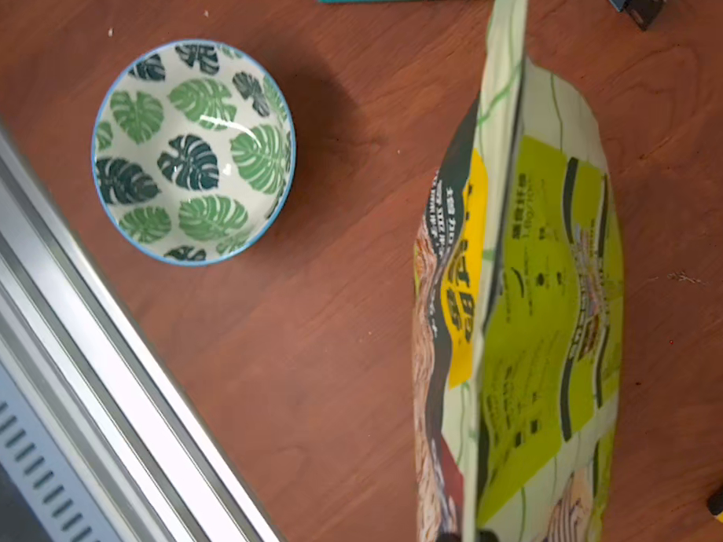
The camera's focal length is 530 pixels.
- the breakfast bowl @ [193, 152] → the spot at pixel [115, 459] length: 205mm
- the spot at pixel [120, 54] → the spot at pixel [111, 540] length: 315mm
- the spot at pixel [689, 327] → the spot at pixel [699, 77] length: 157mm
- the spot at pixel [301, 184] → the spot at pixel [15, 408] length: 249mm
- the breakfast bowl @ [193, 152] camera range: 386mm
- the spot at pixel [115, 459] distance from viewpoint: 412mm
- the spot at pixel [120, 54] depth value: 409mm
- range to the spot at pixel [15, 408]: 430mm
